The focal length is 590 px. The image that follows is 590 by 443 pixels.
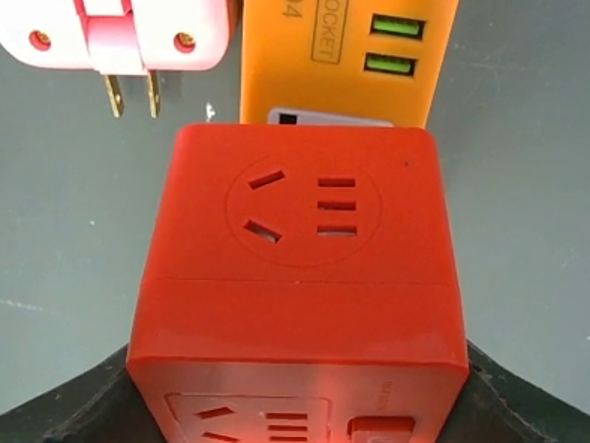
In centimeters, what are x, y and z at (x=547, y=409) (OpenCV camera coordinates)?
(3.8, 2.9, 8.6)

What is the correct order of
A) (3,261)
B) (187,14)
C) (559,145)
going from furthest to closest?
(3,261)
(559,145)
(187,14)

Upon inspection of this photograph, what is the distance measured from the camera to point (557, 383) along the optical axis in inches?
10.48

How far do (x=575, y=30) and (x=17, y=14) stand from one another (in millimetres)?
151

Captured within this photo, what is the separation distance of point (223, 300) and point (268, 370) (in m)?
0.015

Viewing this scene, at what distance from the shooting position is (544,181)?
19.6 cm

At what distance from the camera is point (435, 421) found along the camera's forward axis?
0.115 metres

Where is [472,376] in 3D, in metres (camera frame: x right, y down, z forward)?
(0.031, 0.027, 0.101)

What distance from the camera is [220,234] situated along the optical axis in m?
0.114

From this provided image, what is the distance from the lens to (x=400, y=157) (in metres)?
0.125

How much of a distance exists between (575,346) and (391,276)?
0.181m

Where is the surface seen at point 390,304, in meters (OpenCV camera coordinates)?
(0.017, 0.015, 0.104)

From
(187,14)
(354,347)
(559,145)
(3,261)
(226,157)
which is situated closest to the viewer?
(354,347)

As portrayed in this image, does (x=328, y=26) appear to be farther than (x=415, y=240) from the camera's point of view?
Yes

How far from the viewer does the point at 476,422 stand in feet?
0.310

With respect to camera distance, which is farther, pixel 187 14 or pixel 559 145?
pixel 559 145

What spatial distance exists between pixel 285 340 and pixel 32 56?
115mm

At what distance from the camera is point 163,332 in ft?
0.335

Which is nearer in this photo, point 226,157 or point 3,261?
point 226,157

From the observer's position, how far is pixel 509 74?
0.172 meters

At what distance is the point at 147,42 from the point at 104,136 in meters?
0.050

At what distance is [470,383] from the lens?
0.100m

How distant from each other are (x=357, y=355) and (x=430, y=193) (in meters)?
0.039
